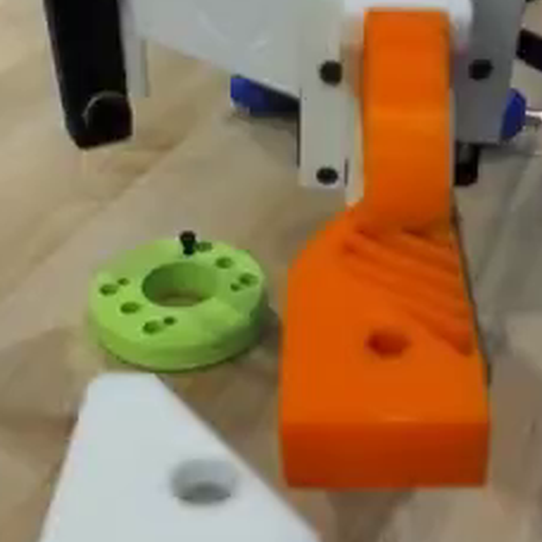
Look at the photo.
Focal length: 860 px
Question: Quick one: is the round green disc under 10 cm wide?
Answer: yep

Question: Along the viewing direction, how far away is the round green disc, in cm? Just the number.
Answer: 44.9

